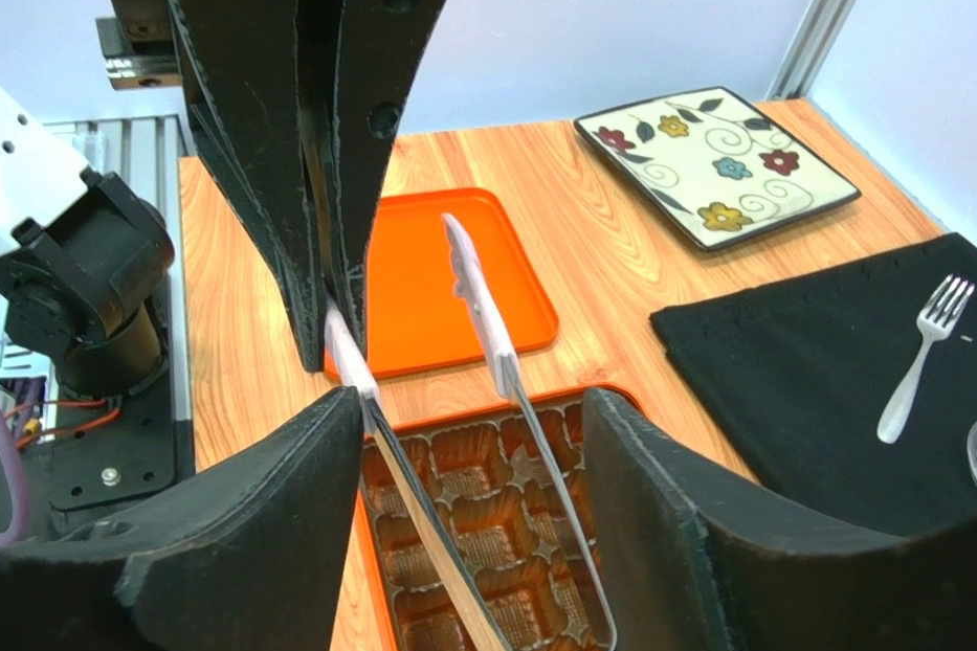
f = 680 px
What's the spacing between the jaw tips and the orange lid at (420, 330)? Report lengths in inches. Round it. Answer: Approx. 14 inches
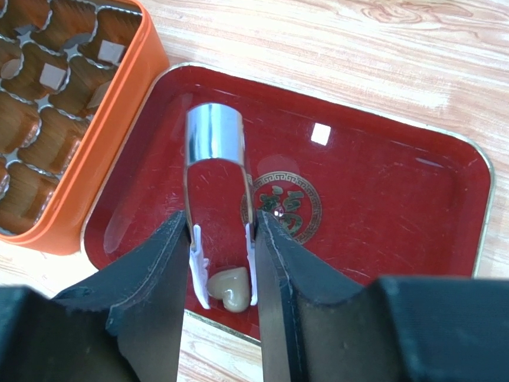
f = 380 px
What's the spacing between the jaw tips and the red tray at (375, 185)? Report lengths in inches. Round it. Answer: Approx. 6 inches
